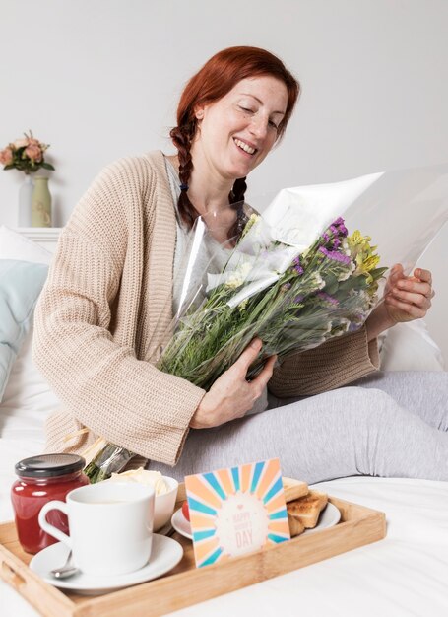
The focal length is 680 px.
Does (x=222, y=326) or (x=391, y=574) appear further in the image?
(x=222, y=326)

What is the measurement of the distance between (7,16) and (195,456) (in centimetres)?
203

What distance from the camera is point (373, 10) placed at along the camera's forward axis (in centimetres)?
305

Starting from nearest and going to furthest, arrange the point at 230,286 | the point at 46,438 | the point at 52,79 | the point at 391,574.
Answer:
the point at 391,574 → the point at 230,286 → the point at 46,438 → the point at 52,79

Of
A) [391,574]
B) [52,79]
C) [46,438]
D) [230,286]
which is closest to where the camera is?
[391,574]

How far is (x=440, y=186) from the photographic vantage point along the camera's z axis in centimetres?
134

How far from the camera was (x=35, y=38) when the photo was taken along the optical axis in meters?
2.63

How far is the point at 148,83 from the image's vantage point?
2.77m

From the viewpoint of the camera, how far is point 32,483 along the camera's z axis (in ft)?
2.88

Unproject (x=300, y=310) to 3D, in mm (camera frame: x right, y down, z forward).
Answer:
(144, 5, 1271)

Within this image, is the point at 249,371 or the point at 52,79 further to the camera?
the point at 52,79

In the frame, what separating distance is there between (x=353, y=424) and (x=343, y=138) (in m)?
2.11

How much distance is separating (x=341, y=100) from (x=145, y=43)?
905mm

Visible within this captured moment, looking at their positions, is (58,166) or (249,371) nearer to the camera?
(249,371)

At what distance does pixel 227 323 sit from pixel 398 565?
1.74 ft

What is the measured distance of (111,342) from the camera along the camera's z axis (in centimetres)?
128

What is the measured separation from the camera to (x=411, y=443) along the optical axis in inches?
46.6

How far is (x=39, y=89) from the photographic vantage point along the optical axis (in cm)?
264

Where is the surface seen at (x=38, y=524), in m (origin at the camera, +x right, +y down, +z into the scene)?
(-0.23, 0.27, 0.85)

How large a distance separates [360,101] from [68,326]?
7.35ft

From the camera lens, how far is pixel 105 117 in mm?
2732

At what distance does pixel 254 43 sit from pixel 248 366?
81.1 inches

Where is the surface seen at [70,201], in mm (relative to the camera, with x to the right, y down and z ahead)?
(-622, -433, 2738)
